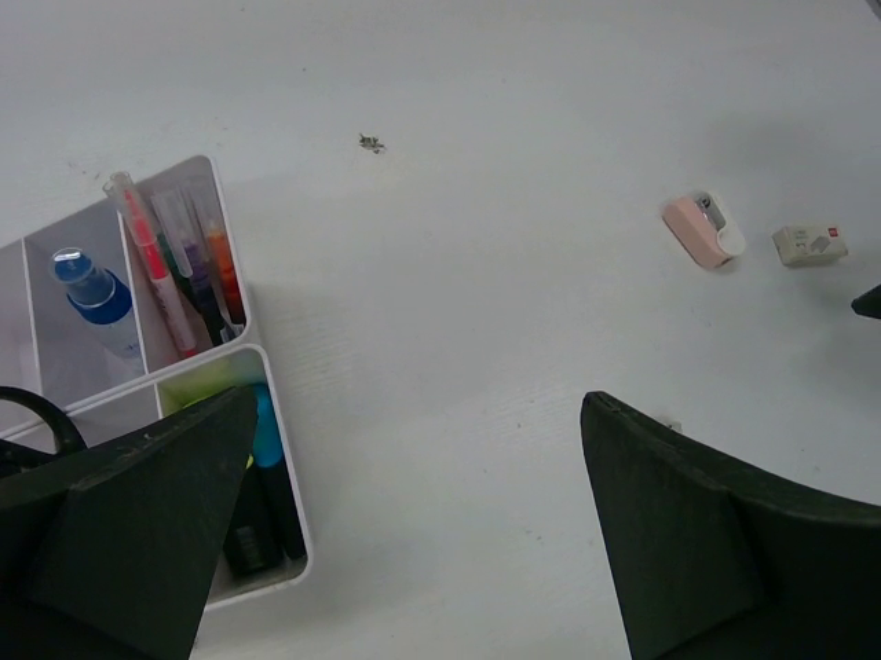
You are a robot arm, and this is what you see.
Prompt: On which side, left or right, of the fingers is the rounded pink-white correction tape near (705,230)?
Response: Should be right.

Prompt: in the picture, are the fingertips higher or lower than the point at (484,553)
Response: In the picture, the fingertips appear higher than the point at (484,553).

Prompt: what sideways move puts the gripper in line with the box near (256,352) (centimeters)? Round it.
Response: Should be 7cm to the left.

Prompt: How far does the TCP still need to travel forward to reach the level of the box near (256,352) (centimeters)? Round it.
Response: I'd say 5cm.

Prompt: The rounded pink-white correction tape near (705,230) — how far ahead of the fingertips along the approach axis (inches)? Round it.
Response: Approximately 10in.

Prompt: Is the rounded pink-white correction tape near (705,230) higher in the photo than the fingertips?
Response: Yes.

